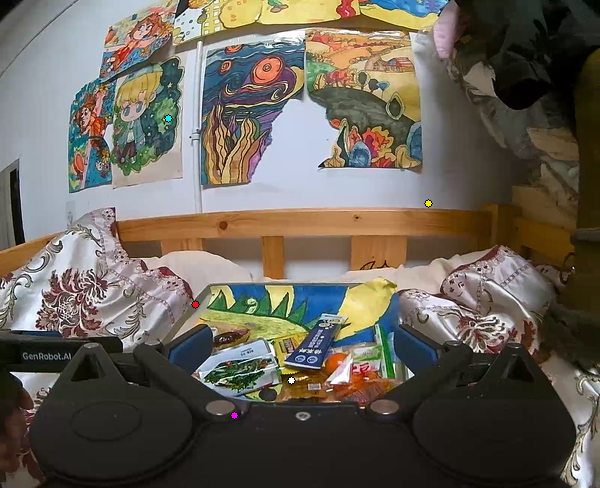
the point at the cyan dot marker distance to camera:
61 cm.
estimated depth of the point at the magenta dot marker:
5 cm.
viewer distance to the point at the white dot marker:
31 cm.
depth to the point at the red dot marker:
50 cm.
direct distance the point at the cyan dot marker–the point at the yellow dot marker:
68 cm.
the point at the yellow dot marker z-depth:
59 cm.
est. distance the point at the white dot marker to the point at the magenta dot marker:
28 cm.
